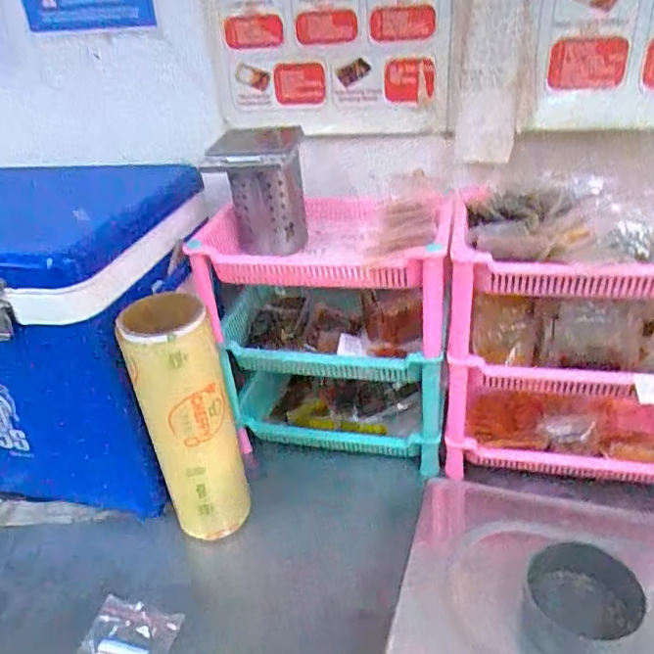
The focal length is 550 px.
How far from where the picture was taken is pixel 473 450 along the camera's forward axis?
2.297ft

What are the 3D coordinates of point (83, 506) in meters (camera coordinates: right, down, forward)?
(-0.324, 0.239, 0.731)

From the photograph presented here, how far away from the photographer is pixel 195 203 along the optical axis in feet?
2.405

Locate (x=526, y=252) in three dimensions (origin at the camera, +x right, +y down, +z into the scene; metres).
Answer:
(0.203, -0.076, 0.560)

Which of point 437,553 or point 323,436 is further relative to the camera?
point 323,436

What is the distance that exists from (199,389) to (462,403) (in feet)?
1.038

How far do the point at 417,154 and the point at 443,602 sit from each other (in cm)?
53.7

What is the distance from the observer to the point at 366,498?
0.723 metres

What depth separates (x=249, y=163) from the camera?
0.638 m

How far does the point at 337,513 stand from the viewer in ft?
2.356

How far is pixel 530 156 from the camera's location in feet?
2.201

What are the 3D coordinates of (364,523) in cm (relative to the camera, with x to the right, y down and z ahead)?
(4.8, 25.2, 70.4)

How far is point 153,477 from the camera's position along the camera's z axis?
68.8 cm

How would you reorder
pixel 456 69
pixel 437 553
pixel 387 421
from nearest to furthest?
pixel 437 553 < pixel 456 69 < pixel 387 421

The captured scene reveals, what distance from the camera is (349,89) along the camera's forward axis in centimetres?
74.2

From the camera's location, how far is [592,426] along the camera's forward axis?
0.687 m

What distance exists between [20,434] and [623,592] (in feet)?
2.166

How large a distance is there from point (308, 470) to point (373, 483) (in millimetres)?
92

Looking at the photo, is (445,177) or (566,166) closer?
(566,166)

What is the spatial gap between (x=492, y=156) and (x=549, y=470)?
0.408 meters

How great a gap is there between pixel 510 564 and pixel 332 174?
55.7cm

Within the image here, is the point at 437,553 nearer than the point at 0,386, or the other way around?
the point at 437,553

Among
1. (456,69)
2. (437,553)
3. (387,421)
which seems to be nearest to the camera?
(437,553)
